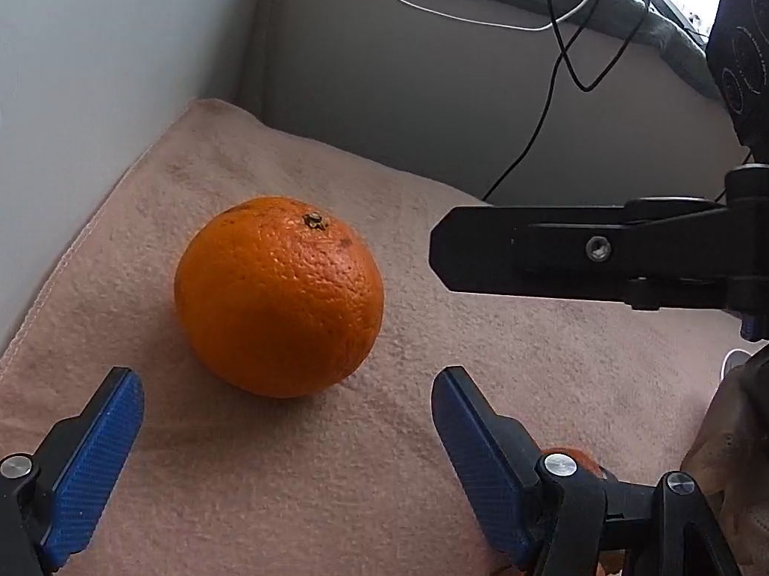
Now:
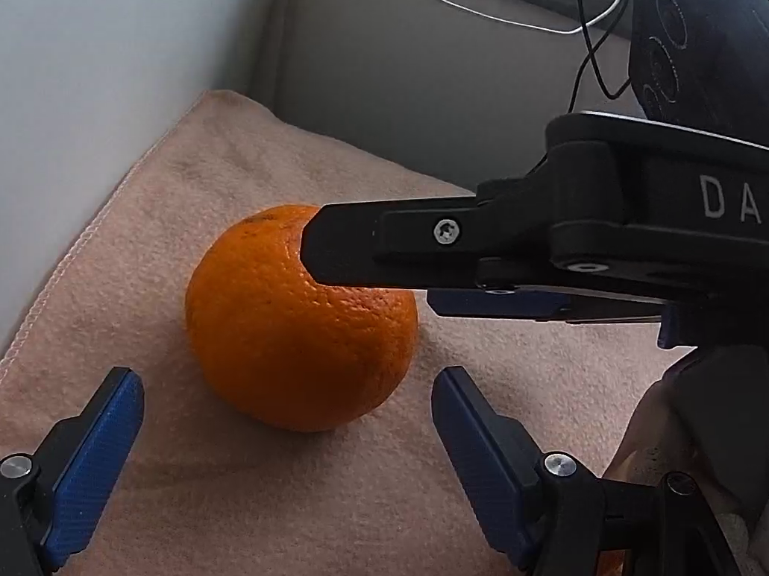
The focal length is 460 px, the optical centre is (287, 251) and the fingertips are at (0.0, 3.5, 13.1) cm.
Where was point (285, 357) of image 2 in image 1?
[261, 329]
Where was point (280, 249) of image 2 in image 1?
[253, 233]
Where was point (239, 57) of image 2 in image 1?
[224, 66]
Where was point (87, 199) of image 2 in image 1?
[86, 197]
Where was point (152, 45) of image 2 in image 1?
[141, 58]
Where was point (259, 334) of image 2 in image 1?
[237, 307]
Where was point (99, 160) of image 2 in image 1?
[97, 163]
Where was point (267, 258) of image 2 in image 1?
[242, 240]
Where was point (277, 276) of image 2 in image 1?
[250, 255]
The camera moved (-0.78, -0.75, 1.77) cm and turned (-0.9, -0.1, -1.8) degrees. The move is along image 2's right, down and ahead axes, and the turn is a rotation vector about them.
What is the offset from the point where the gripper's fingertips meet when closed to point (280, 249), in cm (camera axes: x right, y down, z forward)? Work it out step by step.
Match in image 1: (253, 233)
Lens distortion: small
With the camera's turn undone = (253, 233) rotated by (0.9, 0.1, 1.8) degrees = (254, 225)
Disparity in x = 254 - 280 = -26 px
Pixels from centre = 254 - 287 = -33 px
Depth = (focal length * move right - pixels from centre * move ahead) / disparity = (460 * (-0.78) - (-33) * 1.77) / (-26) = (-358.8 - (-58.41)) / (-26) = -300.39 / (-26) = 11.6 cm
Right of the camera = (x - centre x) * depth / focal length = (280 - 287) * 11.6 / 460 = -0.2 cm
Down from the camera = (y - centre y) * depth / focal length = (249 - 251) * 11.6 / 460 = -0.1 cm
From the fingertips = (right, down, depth) - fingertips = (-0.2, -0.1, 11.6) - (0.0, 3.5, 13.1) = (-0.2, -3.6, -1.5) cm
Between the fingers? no
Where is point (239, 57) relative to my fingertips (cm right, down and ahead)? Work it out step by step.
Match in image 1: (224, 66)
Lens distortion: small
With the camera's turn undone = (224, 66) rotated by (0.9, 0.1, 1.8) degrees = (230, 56)
Disparity in x = 230 - 239 = -9 px, too small to triangulate
Estimated depth ≈ 31.5 cm
Right of the camera ≈ -3.6 cm
Down from the camera ≈ -14.3 cm
From the fingertips = (right, down, depth) - fingertips = (-3.6, -14.3, 31.5) - (0.0, 3.5, 13.1) = (-3.6, -17.8, 18.4) cm
Between the fingers? no
